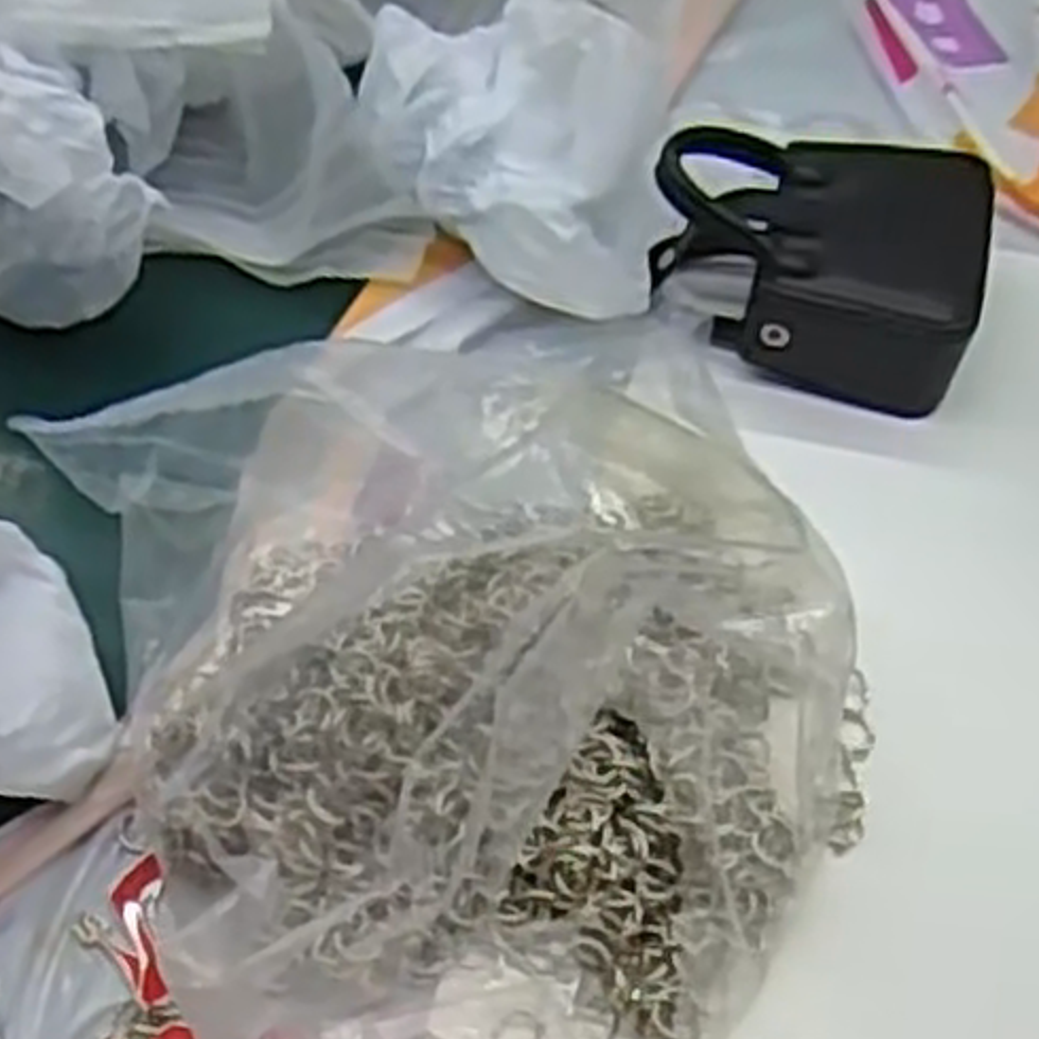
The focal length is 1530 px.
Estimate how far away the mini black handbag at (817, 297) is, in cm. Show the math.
Opposite edges: (649, 267), (988, 267)
Actual size ≈ 10.1 cm
Size in pixels = 988 - 649 = 339 px
Depth = focal length × actual size / size in pixels = 1530 × 10.1 / 339 = 45.6 cm
